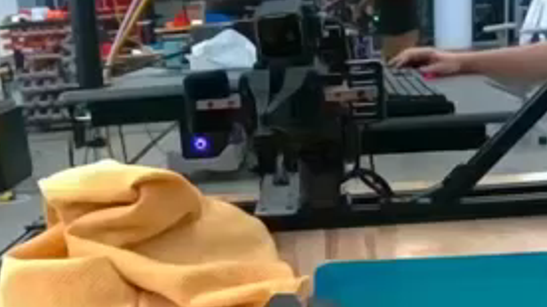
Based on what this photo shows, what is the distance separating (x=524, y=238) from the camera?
69.7 centimetres

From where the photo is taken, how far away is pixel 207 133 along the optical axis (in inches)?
24.79

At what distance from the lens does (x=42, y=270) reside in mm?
613

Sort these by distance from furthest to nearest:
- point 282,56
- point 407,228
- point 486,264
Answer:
point 407,228
point 282,56
point 486,264

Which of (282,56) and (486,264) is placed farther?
(282,56)

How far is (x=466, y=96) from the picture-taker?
120.2 centimetres

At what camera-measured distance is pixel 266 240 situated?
717 millimetres

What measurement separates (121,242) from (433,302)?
0.323 metres

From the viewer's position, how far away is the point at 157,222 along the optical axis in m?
0.665

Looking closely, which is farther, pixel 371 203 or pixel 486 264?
pixel 371 203

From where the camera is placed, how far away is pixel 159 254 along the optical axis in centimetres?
65.8

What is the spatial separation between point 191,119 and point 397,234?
280mm

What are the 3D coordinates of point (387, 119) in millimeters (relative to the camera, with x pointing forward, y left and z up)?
(1070, -184, 53)

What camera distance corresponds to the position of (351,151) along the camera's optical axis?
76.0cm

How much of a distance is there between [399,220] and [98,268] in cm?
37.1

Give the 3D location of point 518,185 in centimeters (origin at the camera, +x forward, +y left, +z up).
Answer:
(81.6, -30.5, -4.1)

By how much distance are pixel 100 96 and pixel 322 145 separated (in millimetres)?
572

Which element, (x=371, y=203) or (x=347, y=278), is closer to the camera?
(x=347, y=278)

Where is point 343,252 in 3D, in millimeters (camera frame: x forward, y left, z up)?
(705, -76, -110)

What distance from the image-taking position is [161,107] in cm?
116.1

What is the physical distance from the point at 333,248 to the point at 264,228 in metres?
0.085

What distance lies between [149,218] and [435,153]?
572 mm

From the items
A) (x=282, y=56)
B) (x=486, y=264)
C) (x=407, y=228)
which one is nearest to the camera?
(x=486, y=264)
